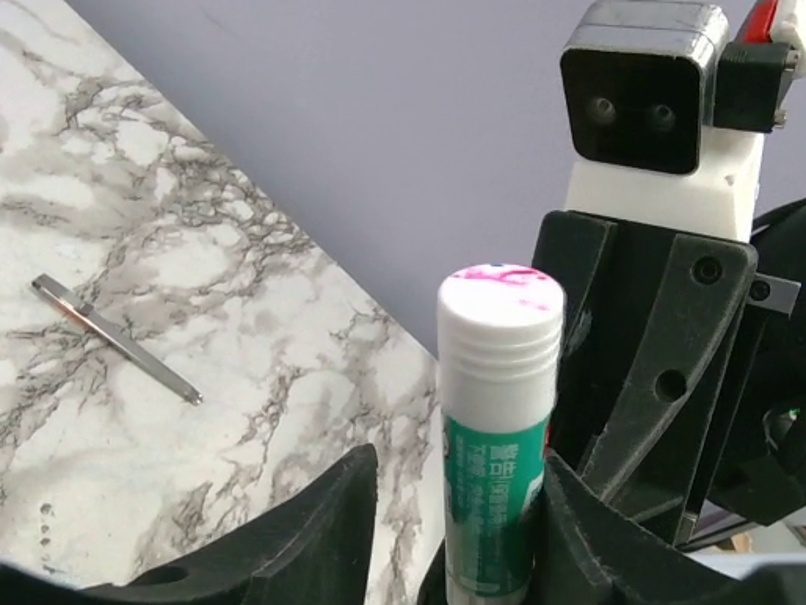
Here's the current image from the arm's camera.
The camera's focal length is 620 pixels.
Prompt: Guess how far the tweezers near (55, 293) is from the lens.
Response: about 41.0 cm

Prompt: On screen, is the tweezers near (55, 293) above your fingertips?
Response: yes

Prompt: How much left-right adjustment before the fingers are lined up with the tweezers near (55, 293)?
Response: 27.9 cm to the left

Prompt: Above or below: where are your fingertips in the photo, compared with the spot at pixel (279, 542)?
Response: above

